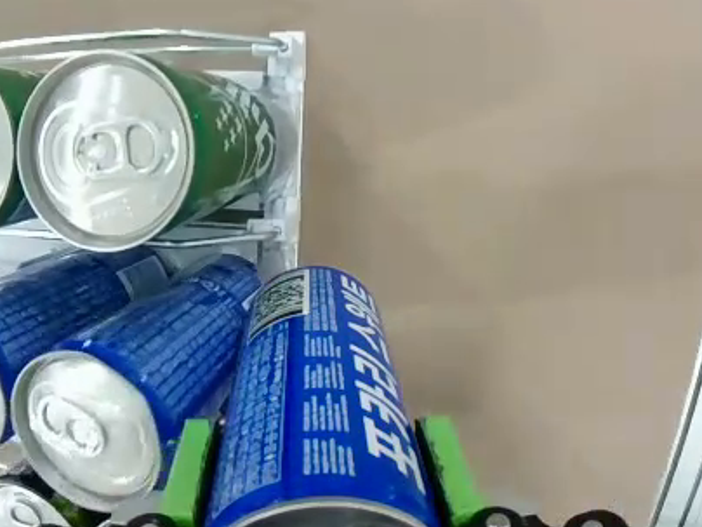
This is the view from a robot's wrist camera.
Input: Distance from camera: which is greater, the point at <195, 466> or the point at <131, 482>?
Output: The point at <131, 482>
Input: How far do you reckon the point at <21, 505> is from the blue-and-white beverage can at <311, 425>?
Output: 0.153 m
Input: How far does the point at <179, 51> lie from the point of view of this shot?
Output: 0.280 m
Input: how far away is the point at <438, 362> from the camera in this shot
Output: 0.307 m
